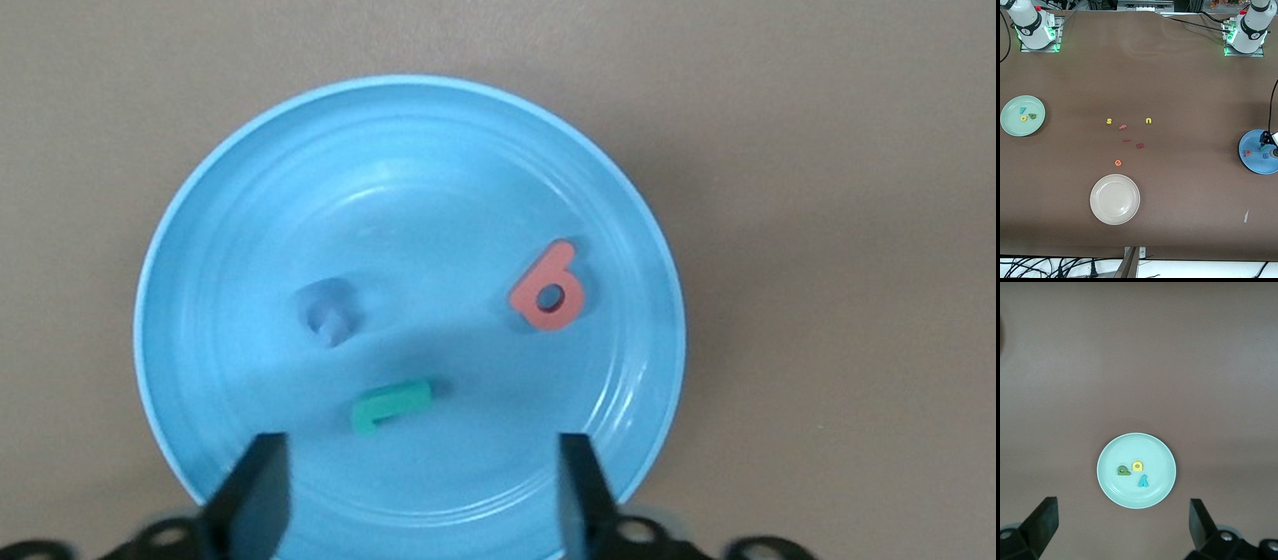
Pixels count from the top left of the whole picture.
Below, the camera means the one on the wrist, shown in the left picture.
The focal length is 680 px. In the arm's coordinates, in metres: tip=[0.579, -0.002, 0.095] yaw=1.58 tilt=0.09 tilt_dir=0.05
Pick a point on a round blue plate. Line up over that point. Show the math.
Round blue plate: at (425, 139)
Where the gripper would land: (436, 321)
Offset right in the image ≈ -0.002 m
Offset up in the image ≈ 0.071 m
Image right, in the arm's axes = (cos(yaw), sin(yaw)) = (cos(1.58), sin(1.58)) = (-0.009, 1.000)
Image up, in the arm's axes = (-sin(yaw), cos(yaw)) = (-1.000, -0.009)
Move = offset right × image right + offset up × image up = -0.002 × (-0.009, 1.000) + 0.071 × (-1.000, -0.009) = (-0.071, -0.003) m
Target = tip + move = (0.579, -0.002) + (-0.071, -0.003) = (0.508, -0.005) m
Distance to move = √((-0.071)² + (-0.003)²) = 0.071 m
Already lined up (within 0.02 m)? 0.071 ≥ 0.02, so no
